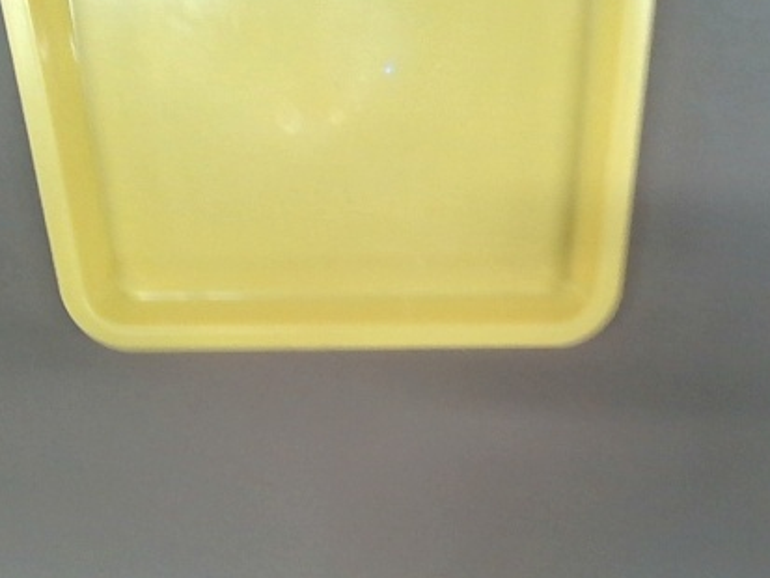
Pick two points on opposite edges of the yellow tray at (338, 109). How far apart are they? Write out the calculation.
Physical size ~ 33.3 cm
Edges: (28, 137), (638, 137)
Apparent size = 638 - 28 = 610 px
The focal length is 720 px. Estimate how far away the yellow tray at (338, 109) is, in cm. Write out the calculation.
Depth = focal length * physical size / apparent size = 720 * 33.3 / 610 = 39.3 cm
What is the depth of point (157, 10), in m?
0.391
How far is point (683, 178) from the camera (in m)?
0.429
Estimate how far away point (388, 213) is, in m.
0.437
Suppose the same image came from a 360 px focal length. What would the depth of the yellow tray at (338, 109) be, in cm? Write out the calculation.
Depth = focal length * physical size / apparent size = 360 * 33.3 / 610 = 19.7 cm
